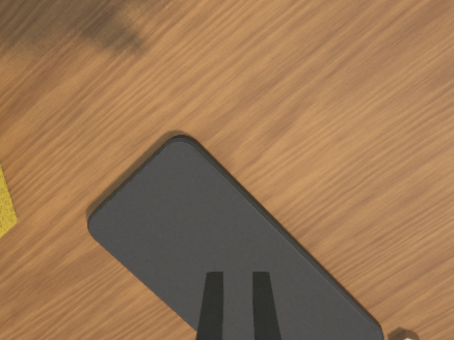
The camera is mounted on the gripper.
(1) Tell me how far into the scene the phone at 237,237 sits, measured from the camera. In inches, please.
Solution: Around 9.7 in.
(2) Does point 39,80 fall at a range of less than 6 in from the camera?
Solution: No.
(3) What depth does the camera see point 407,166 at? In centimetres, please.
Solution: 23.4 cm.
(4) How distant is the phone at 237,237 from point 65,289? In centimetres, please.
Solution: Best guess: 10.2 cm.
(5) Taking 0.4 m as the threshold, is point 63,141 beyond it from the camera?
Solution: No.
